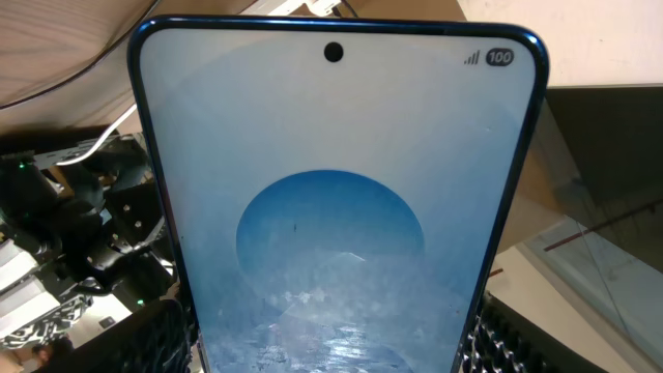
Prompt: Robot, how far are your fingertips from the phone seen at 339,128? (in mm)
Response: The distance from the fingertips to the phone seen at 339,128 is 54 mm.

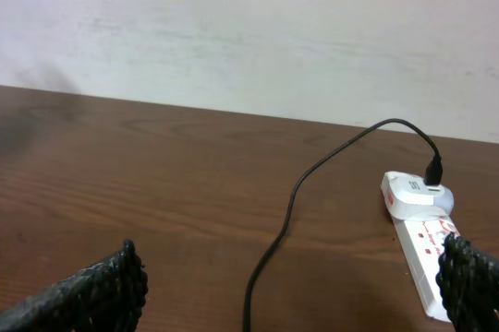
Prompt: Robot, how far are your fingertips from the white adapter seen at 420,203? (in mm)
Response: The distance from the fingertips to the white adapter seen at 420,203 is 275 mm.

